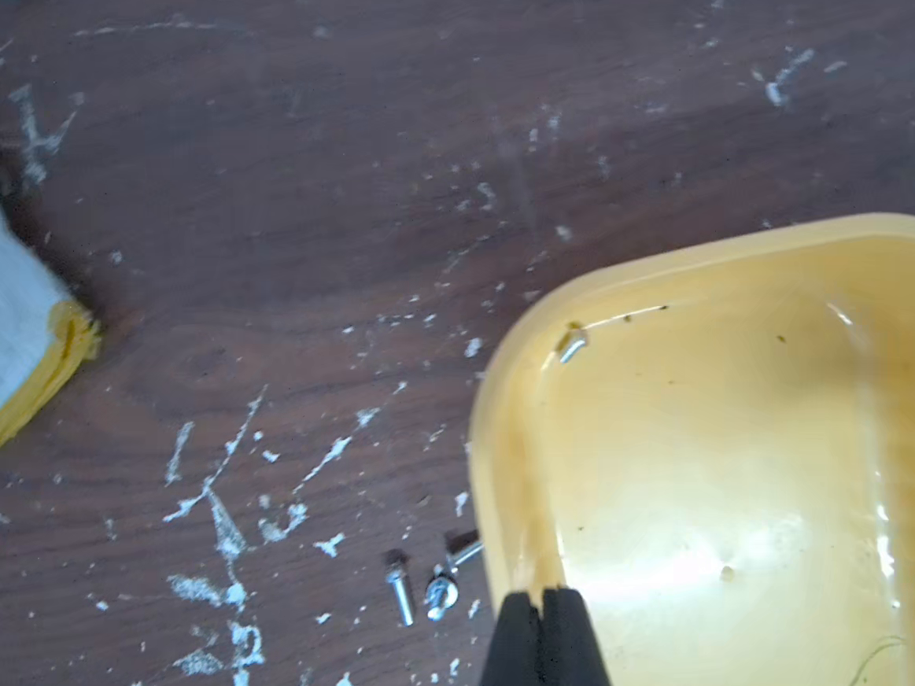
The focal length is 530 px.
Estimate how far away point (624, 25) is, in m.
0.205
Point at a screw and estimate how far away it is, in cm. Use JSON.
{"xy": [393, 569], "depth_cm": 21.5}
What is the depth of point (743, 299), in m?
0.207
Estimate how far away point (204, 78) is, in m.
0.208
